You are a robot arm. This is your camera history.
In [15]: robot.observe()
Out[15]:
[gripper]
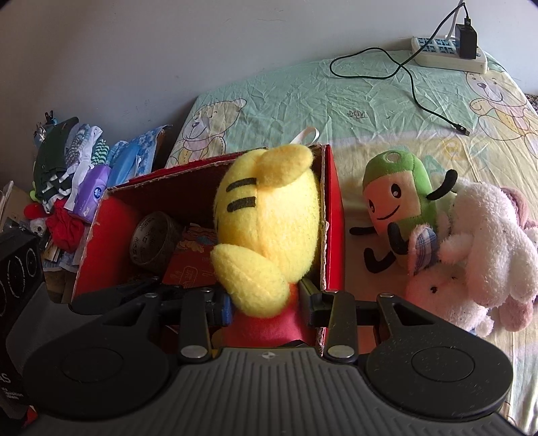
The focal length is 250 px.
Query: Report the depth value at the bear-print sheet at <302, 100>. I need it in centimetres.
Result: 43.2 cm
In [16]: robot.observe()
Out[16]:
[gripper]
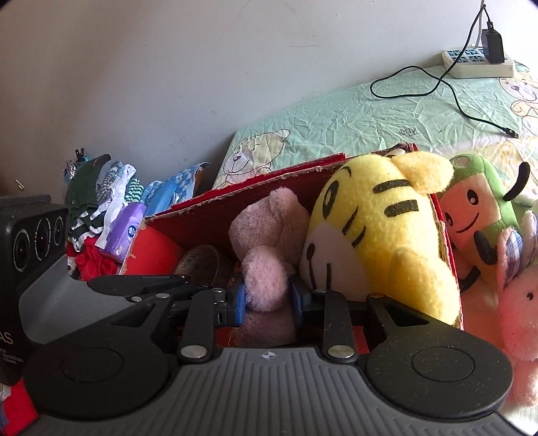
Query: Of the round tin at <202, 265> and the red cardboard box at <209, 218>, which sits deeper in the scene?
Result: the round tin
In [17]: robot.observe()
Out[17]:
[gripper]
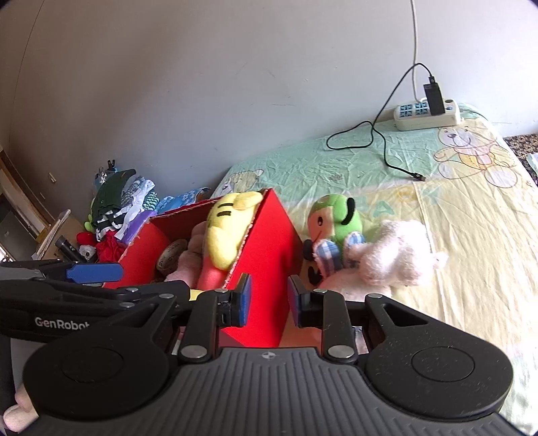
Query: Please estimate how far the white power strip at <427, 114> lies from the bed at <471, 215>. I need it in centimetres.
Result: 30.1 cm
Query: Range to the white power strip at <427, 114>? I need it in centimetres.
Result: 45.8 cm
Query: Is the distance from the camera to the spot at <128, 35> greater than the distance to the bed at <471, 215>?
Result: yes
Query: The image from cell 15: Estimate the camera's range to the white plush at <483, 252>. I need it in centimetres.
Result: 13.0 cm
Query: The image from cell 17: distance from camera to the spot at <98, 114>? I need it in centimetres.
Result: 82.5 cm
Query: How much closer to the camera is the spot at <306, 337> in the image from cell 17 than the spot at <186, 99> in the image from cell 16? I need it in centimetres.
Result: 28.9 cm
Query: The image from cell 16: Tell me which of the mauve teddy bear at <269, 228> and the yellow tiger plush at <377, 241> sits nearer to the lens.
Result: the yellow tiger plush
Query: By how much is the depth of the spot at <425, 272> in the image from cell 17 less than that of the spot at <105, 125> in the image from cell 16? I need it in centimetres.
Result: 46.9 cm
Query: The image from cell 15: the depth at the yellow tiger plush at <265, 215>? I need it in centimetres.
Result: 11.5 cm
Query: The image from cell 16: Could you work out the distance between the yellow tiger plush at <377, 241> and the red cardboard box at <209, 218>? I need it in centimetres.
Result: 18.8 cm
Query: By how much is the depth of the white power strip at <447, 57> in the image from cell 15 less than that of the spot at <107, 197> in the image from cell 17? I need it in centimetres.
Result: 47.2 cm
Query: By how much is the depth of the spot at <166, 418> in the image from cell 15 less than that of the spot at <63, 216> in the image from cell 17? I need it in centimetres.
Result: 103.5 cm
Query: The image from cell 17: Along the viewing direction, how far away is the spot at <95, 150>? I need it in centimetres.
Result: 99.4 cm
